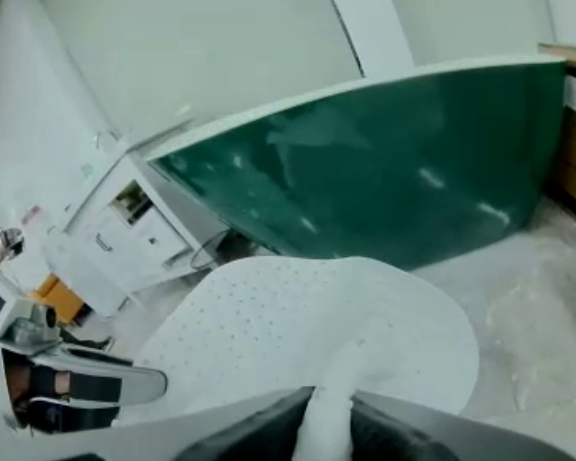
Prompt: The surface at (x=283, y=58) further away than the surface at (x=329, y=137)?
Response: Yes

Prompt: Camera distance of the surface at (x=389, y=121)? Answer in centimetres.
Response: 41.6 cm

Prompt: What's the distance from my viewpoint to the surface at (x=210, y=236)? Answer in centimetres.
Response: 107.3 cm

Prompt: Camera-to-surface at (x=380, y=259) range? Answer in centimetres.
Response: 65.4 cm

